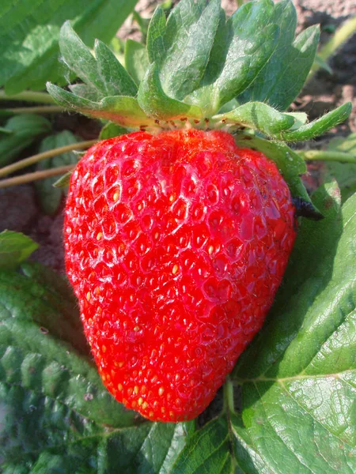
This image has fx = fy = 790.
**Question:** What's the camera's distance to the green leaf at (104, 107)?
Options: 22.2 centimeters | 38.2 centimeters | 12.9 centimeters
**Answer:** 12.9 centimeters

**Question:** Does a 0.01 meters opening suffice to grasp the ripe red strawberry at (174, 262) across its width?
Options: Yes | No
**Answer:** No

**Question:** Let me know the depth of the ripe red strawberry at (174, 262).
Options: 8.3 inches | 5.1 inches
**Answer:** 5.1 inches

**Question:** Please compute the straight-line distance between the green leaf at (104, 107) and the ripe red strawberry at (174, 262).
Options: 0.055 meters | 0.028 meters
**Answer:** 0.028 meters

